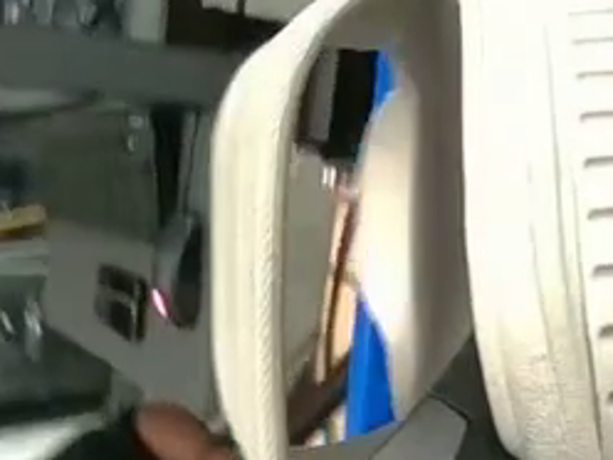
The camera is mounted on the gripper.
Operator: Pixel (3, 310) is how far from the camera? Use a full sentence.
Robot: Pixel (3, 310) lies at roughly 362.0 cm from the camera.
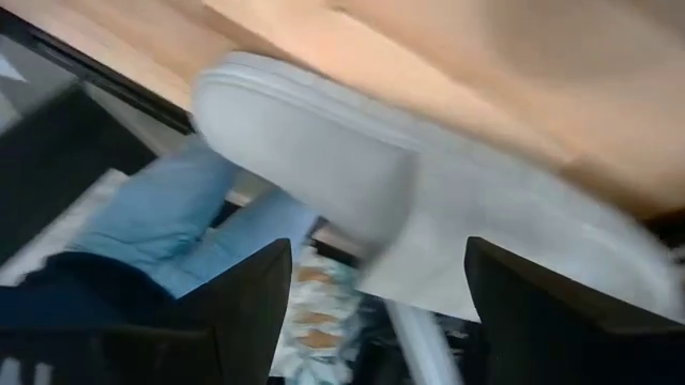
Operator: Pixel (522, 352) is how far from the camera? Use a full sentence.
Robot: Pixel (522, 352) lies at roughly 7.7 cm from the camera.
